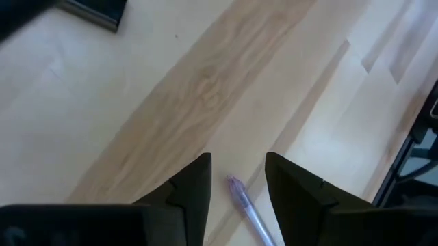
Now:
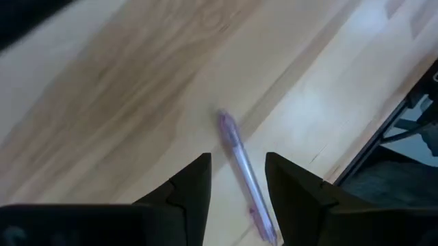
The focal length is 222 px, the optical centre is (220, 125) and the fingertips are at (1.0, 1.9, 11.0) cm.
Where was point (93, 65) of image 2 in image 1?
[119, 152]
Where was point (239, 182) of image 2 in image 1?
[254, 238]
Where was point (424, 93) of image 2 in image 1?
[428, 127]
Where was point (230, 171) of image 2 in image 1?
[245, 230]
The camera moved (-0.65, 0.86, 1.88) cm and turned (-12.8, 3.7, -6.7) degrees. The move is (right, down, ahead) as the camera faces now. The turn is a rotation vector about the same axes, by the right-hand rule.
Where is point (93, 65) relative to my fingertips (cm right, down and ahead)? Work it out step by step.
Match in image 1: (119, 152)
Lens distortion: small
Without the rotation = (119, 152) rotated by (12.8, -3.7, 6.7) degrees = (101, 89)
Parallax in y = 89 − 65 = 24 px
Pixels from centre = 89 − 125 = -36 px
Depth = (focal length × move down − pixels from centre × move ahead) ÷ parallax = (222 × 0.86 − (-36) × 1.88) ÷ 24 = (190.92 − (-67.68)) ÷ 24 = 258.6 ÷ 24 = 10.8 cm
Right of the camera = (x − centre x) × depth ÷ focal length = (93 − 220) × 10.8 ÷ 222 = -6.2 cm
Down from the camera = (y − centre y) × depth ÷ focal length = (65 − 125) × 10.8 ÷ 222 = -2.9 cm
From the fingertips = (right, down, depth) − fingertips = (-6.2, -2.9, 10.8) − (1.0, 1.9, 11.0) = (-7.2, -4.8, -0.2) cm
Is that point where the fingertips would close? no
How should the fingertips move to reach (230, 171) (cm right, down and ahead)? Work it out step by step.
Match in image 1: (245, 230)
Lens distortion: small, but the shift is too small to rely on once the turn is undone
Estimated depth ≈ 15.7 cm
Right of the camera = (x − centre x) × depth ÷ focal length = (230 − 220) × 15.7 ÷ 222 = 0.7 cm
Down from the camera = (y − centre y) × depth ÷ focal length = (171 − 125) × 15.7 ÷ 222 = 3.3 cm
From the fingertips = (right, down, depth) − fingertips = (0.7, 3.3, 15.7) − (1.0, 1.9, 11.0) = (-0.3, 1.4, 4.7) cm
Is that point where the fingertips would close? no
